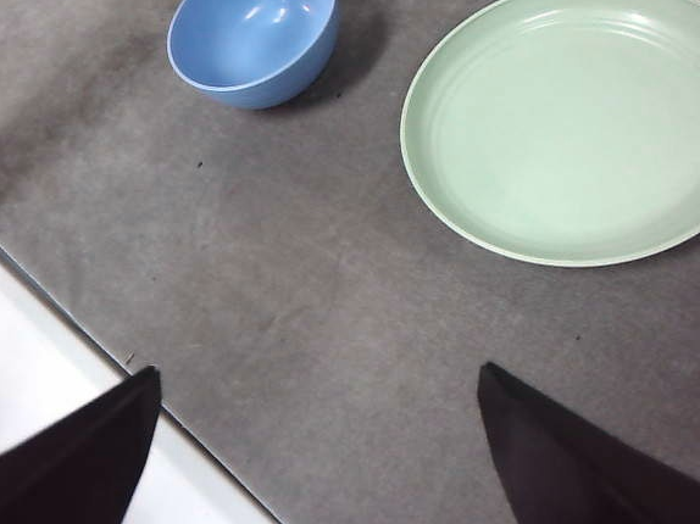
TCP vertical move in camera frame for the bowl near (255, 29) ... Up
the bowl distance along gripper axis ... 40 cm
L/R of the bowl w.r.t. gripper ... Left
